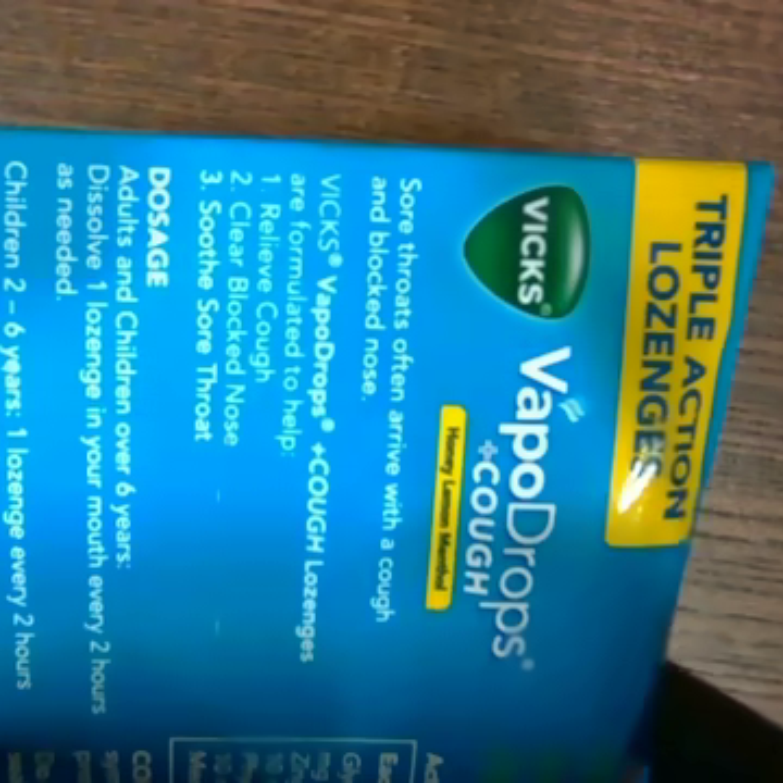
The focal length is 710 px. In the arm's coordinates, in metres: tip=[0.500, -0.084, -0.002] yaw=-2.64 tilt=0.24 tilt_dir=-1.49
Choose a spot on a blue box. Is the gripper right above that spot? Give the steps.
Blue box: pixel (296, 414)
Where the gripper would land: (288, 648)
Gap right in the picture ≈ -0.001 m
Gap up in the picture ≈ 0.039 m
Picture right, in the arm's axes = (cos(yaw), sin(yaw)) = (cos(-2.64), sin(-2.64)) = (-0.877, -0.481)
Picture up, in the arm's axes = (-sin(yaw), cos(yaw)) = (0.481, -0.877)
Move = gap right × picture right + gap up × picture up = -0.001 × (-0.877, -0.481) + 0.039 × (0.481, -0.877) = (0.020, -0.034) m
Target = tip + move = (0.500, -0.084) + (0.020, -0.034) = (0.520, -0.118) m
Distance to move = √(0.020² + (-0.034)²) = 0.039 m
Lined up (within 0.02 m)? 0.039 ≥ 0.02, so no
